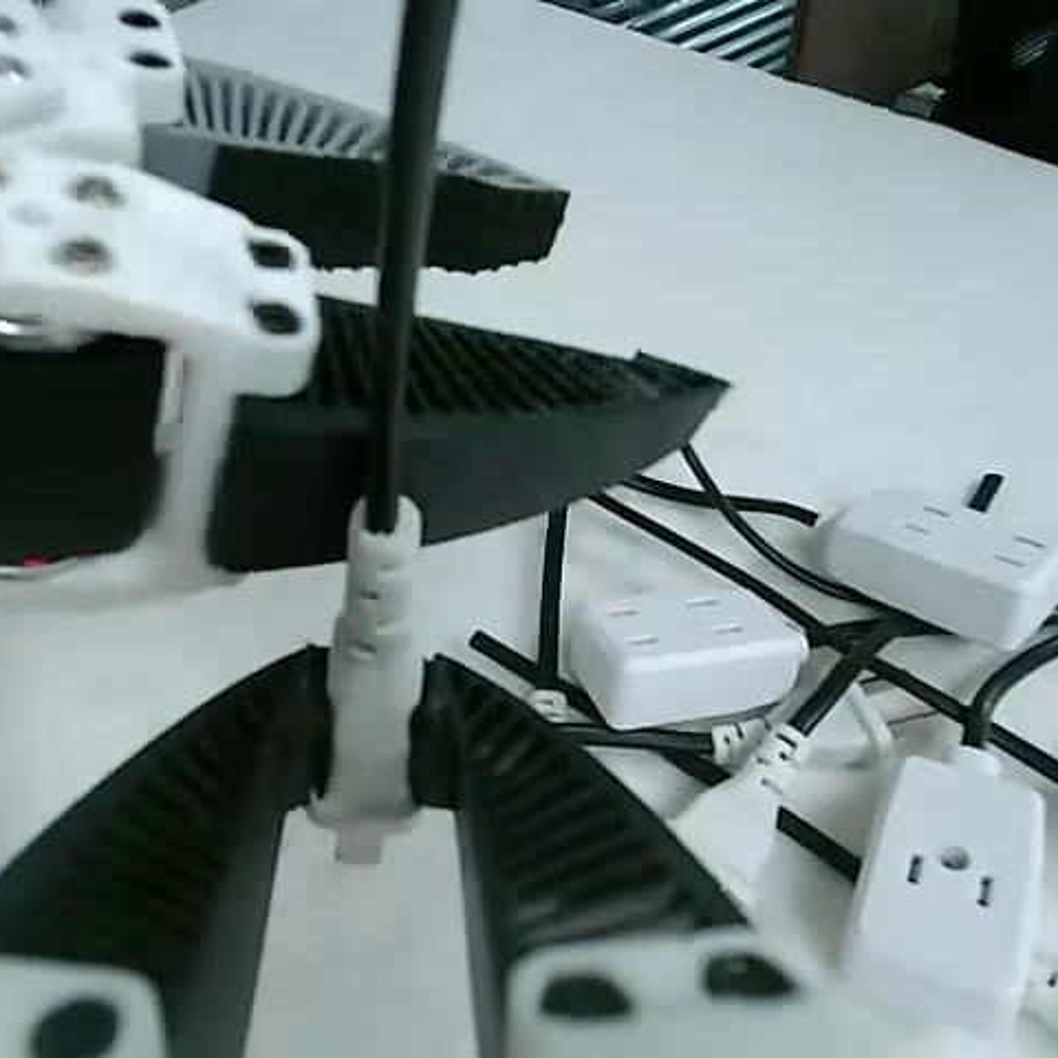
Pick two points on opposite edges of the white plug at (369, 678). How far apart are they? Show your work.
True size: about 1.1 cm
Endpoints: (326, 676), (421, 682)
Size in pixels = sqrt((421 - 326)^2 + (682 - 676)^2) = 95 px
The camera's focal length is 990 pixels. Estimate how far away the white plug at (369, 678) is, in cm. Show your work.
Depth = focal length * true size / size in pixels = 990 * 1.1 / 95 = 11.5 cm
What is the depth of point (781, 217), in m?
0.41
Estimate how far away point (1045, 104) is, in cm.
58.6
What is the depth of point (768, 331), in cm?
35.7
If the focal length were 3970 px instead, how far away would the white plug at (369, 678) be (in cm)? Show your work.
Depth = focal length * true size / size in pixels = 3970 * 1.1 / 95 = 46.0 cm
